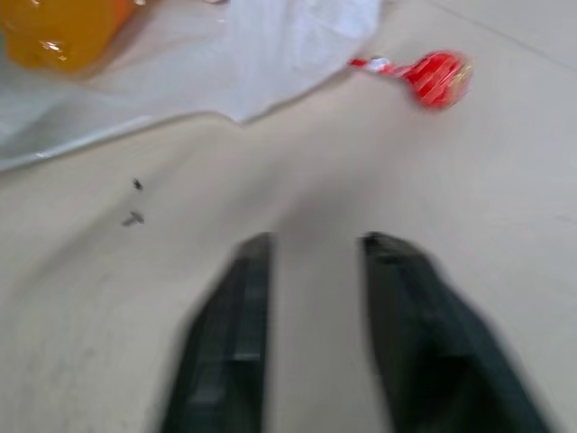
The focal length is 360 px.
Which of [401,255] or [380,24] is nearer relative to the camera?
[401,255]

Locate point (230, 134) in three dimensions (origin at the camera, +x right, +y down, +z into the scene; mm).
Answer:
(-23, -35, 153)

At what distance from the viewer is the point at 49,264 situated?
0.127m

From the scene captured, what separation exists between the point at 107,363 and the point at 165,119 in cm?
10.0

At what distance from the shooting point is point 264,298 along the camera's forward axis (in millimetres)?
71

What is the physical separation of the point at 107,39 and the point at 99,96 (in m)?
0.031

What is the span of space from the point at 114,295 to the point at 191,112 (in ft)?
0.274

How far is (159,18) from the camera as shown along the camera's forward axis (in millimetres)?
183

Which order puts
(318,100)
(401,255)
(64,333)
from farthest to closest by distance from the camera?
(318,100) > (64,333) > (401,255)

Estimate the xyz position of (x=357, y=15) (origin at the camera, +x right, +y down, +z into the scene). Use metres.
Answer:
(0.038, -0.104, 0.183)

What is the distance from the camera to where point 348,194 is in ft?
0.453

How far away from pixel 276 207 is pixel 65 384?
0.293ft

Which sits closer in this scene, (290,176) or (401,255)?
(401,255)

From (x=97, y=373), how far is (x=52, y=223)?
60 millimetres

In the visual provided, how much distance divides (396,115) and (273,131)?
55 mm

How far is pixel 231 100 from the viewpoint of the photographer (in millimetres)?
161

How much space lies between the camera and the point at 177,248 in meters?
0.129

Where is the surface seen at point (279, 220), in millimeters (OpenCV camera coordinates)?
(-2, 2, 132)

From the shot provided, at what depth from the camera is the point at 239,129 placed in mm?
154

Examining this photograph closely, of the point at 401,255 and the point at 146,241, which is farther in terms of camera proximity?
the point at 146,241

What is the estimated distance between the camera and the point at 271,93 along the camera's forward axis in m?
0.162

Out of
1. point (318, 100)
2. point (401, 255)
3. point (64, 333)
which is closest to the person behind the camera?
point (401, 255)

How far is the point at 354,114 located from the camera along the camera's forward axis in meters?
0.158
